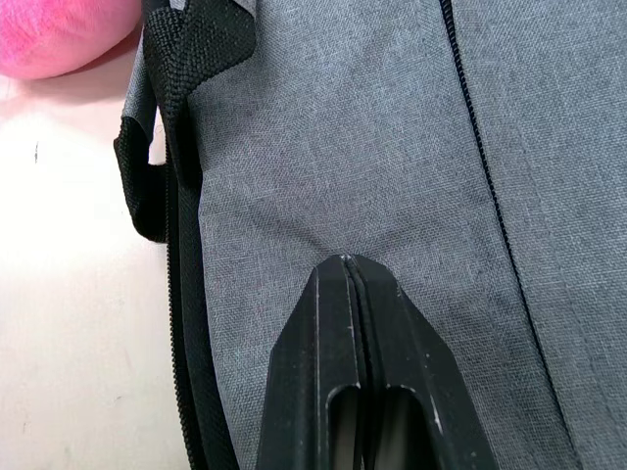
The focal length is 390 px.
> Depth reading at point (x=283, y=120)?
10.8 cm
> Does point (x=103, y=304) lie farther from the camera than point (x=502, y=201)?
Yes
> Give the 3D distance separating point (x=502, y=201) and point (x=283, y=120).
6.1 cm
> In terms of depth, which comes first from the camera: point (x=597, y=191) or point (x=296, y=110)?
Point (x=597, y=191)
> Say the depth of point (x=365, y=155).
10.3 cm
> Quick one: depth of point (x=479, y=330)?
8.7 cm
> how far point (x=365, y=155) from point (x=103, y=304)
9.6 cm
